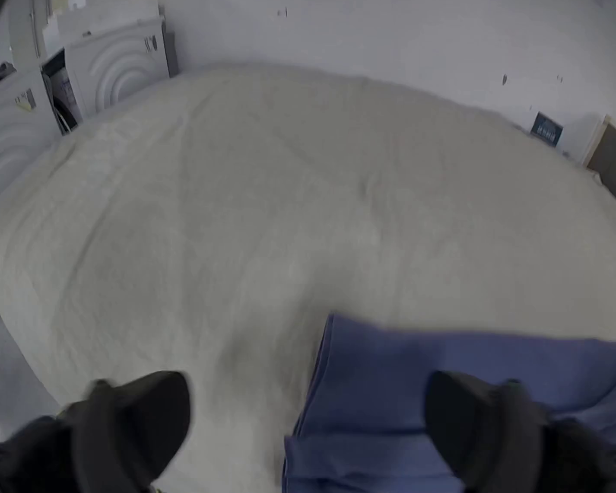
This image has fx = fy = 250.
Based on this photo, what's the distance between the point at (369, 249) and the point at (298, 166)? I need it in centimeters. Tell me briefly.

About 15.5 centimetres.

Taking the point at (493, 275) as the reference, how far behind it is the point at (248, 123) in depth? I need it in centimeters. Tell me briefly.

17.9 centimetres behind.

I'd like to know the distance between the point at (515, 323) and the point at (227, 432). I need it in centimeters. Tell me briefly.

They're about 28.4 centimetres apart.

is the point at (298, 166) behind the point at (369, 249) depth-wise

Yes.

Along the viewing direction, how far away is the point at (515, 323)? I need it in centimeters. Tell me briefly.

Its depth is about 18.6 centimetres.

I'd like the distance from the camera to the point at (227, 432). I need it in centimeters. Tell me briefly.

The camera is 13.0 centimetres from the point at (227, 432).

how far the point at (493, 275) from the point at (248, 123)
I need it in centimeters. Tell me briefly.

I get 44.1 centimetres.

